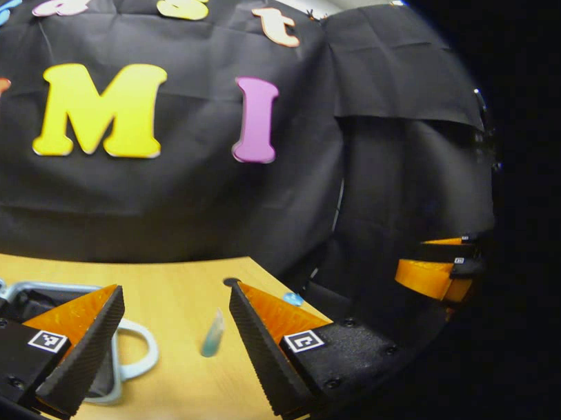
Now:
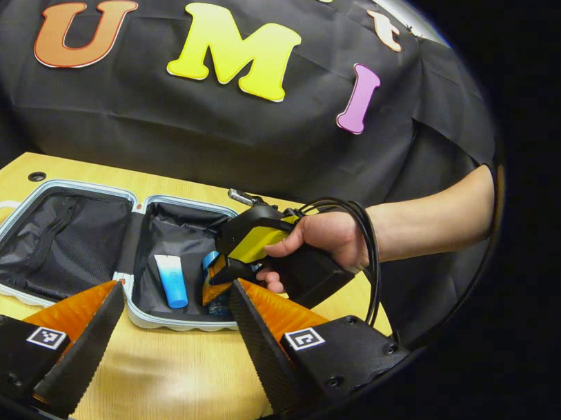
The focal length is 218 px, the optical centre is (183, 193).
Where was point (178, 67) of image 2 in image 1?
[43, 145]
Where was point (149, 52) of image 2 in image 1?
[19, 133]
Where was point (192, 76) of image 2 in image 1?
[57, 152]
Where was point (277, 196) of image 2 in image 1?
[198, 259]
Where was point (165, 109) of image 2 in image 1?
[39, 191]
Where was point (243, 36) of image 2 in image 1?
[100, 92]
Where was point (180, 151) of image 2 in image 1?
[66, 232]
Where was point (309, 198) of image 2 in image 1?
[241, 249]
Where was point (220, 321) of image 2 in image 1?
hidden
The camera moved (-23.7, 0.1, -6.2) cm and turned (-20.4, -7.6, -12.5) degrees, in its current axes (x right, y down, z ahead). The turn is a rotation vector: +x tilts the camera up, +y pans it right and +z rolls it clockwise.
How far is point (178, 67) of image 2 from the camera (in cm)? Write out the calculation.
Same point in image 1: (43, 145)
Lens distortion: too large to triangulate
Estimated depth: about 48.2 cm
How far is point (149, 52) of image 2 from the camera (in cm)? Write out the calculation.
Same point in image 1: (19, 133)
Lens distortion: too large to triangulate
Estimated depth: about 45.4 cm
